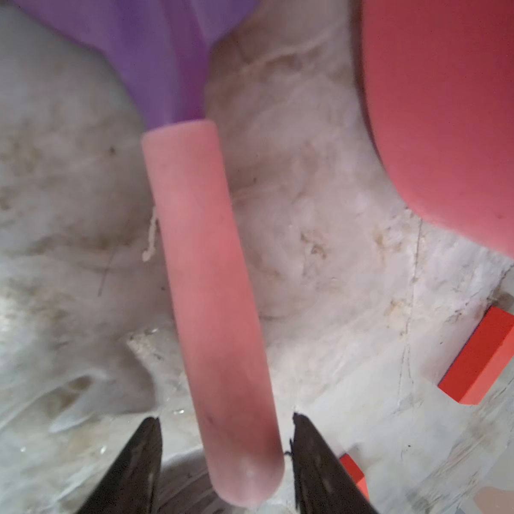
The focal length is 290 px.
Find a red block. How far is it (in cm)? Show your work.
Location: (502, 330)
Opposite edges: (465, 344), (503, 369)
Size in the image = sqrt((503 - 465)^2 + (369 - 344)^2) = 45 px
Actual size ≈ 2.9 cm
Distance from the camera = focal length * actual size / size in the image = 290 * 2.9 / 45 = 18.7 cm
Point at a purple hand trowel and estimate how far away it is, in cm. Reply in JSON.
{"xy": [156, 38], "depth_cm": 5.8}
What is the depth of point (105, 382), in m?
0.092
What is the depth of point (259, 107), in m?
0.079
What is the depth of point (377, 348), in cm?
14.8
